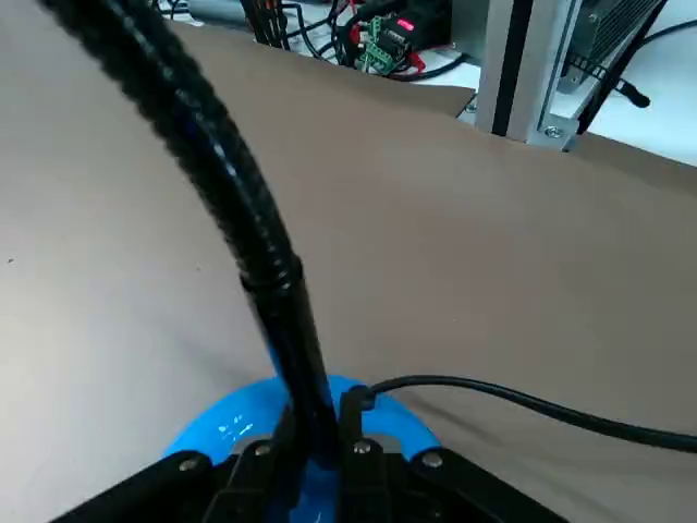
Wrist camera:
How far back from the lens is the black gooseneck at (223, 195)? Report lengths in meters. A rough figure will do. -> About 0.06 m.
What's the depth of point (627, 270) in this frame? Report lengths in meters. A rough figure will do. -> About 0.22 m.
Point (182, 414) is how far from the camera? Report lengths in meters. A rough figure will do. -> About 0.21 m.
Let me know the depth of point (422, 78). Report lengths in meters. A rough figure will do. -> About 0.38 m.
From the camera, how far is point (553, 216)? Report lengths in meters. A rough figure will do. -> About 0.25 m.
